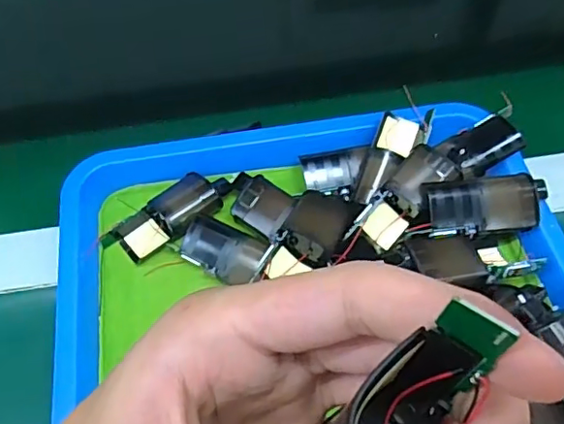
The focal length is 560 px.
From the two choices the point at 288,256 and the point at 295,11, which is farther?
the point at 295,11

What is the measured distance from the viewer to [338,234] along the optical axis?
373 mm

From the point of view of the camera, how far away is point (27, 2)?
86.6 centimetres

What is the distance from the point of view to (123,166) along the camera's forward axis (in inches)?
16.13

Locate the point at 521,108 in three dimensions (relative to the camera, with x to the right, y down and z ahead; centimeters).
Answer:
(30.2, -13.2, 73.0)

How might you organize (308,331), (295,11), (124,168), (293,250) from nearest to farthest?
(308,331), (293,250), (124,168), (295,11)

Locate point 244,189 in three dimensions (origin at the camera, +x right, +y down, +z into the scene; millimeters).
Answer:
(-28, -16, 408)

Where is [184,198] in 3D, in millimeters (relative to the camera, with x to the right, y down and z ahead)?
(-70, -10, 395)

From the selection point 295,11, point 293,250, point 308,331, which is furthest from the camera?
point 295,11

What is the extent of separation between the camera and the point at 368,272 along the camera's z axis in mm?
126

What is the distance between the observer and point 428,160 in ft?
1.257

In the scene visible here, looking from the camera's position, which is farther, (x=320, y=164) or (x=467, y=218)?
(x=320, y=164)

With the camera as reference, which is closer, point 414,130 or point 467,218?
point 467,218

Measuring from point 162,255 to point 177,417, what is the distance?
0.869ft

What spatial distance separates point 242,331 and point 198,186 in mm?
279

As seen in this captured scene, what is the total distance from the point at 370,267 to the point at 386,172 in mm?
274

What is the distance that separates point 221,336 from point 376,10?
936 millimetres

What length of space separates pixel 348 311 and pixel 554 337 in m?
0.232

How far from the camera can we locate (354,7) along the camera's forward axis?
38.39 inches

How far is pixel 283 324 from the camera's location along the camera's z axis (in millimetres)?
131

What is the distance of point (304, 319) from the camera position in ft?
0.426

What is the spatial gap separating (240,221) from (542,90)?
0.497 m

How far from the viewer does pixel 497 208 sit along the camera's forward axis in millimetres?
376
